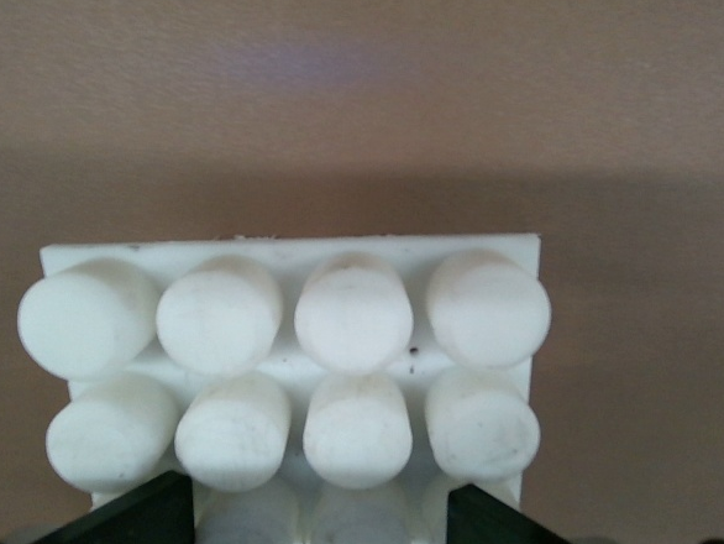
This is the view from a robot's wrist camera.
**Question:** Compute the depth of the point at column 492, row 455 in camera coordinates. Measure in centimetres. Leave out the unit.
**Answer:** 10.8

**Question:** Please report how much more distance separates the camera from the point at column 634, row 146 than from the point at column 510, row 268. Measure in centimetres. Leave out the unit.
**Answer:** 2.2

**Question:** Let me know the depth of the point at column 121, row 437. Measure in centimetres. Leave out the unit.
**Answer:** 10.6

**Question:** Can you tell me whether the point at column 640, row 461 or the point at column 315, row 204 is closer to the camera?
**Answer:** point at column 315, row 204

